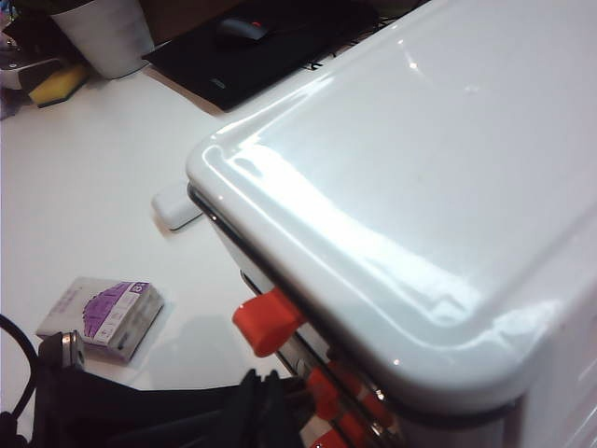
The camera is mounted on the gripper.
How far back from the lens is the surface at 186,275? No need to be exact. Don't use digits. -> thirty-five centimetres
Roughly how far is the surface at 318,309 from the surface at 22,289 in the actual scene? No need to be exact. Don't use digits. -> forty-two centimetres
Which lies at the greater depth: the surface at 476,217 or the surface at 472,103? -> the surface at 472,103
